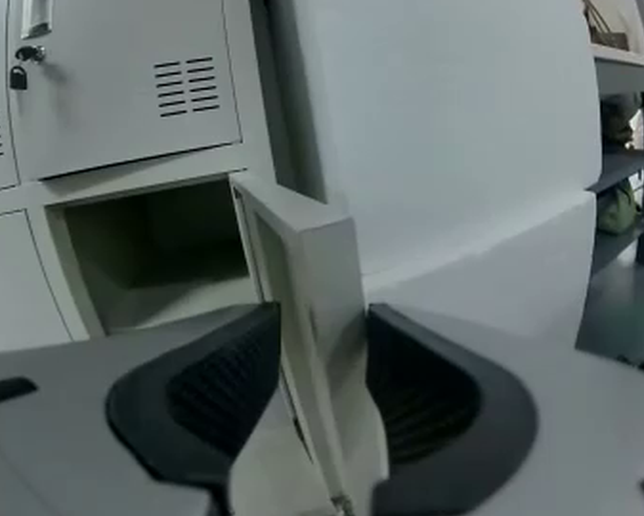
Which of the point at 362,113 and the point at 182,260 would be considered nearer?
the point at 362,113

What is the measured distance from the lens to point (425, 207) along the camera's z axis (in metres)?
0.323

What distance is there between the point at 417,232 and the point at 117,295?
0.485 m

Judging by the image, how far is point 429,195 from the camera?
1.046 ft

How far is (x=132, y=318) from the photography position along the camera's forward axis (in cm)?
42.8

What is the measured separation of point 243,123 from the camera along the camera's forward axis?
0.952 ft

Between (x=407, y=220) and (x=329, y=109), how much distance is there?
0.153 m

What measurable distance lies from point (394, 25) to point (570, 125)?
34.6 cm

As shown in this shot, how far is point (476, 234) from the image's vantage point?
358 mm

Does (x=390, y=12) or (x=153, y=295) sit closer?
(x=390, y=12)

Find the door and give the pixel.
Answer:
(306, 278)

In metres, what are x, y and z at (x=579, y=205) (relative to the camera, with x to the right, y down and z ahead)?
(0.433, -0.057, 0.392)

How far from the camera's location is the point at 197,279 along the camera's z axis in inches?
20.65

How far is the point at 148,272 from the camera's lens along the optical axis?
0.558m

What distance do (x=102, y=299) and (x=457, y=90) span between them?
57.6 cm

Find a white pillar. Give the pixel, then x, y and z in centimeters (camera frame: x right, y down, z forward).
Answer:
(448,67), at (14.8, -20.6, 26.3)

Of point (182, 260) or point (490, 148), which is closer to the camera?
point (490, 148)

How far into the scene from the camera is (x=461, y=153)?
1.014 feet

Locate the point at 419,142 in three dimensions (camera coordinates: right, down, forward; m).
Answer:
(0.109, -0.122, 0.290)
